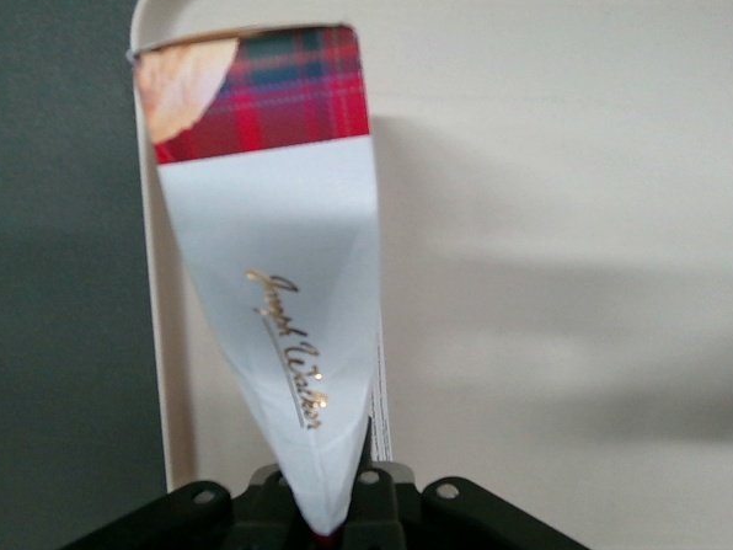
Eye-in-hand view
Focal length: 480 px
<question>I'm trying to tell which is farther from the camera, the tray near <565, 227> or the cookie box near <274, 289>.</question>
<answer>The tray</answer>
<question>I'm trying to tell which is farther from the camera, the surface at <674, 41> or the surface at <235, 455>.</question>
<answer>The surface at <235, 455></answer>
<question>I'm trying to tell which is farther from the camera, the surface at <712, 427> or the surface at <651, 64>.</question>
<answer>The surface at <712, 427></answer>
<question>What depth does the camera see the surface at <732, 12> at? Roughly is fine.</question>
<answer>Roughly 188 mm</answer>
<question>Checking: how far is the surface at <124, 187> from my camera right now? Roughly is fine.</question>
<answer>Roughly 200 mm</answer>
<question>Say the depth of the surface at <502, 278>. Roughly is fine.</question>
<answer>Roughly 207 mm</answer>
